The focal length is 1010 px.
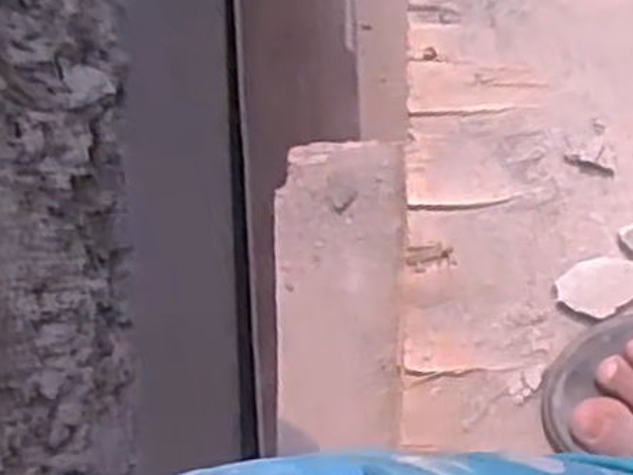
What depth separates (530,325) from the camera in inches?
22.93

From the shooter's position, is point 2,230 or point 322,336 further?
point 322,336

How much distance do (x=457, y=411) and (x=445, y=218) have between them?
0.11 metres

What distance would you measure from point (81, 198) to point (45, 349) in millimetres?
132

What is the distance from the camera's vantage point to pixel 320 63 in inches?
80.26

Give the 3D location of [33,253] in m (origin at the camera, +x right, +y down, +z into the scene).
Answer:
(-0.161, 0.010, 0.595)

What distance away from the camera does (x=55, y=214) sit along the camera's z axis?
0.63 metres

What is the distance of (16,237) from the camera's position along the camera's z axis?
0.57 metres

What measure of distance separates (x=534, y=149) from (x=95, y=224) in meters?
0.31

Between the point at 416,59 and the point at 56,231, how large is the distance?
0.24 metres

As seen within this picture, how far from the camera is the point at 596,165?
57.6 cm

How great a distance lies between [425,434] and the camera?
0.58 m

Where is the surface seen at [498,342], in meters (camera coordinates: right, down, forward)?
(0.107, 0.061, 0.583)

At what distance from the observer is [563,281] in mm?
572

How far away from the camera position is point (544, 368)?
578 mm

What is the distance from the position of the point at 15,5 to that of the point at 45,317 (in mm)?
176

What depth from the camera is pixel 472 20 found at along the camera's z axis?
58.1 centimetres

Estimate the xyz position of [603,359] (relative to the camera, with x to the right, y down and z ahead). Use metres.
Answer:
(0.164, 0.069, 0.561)

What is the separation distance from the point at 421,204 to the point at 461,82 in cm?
7.3
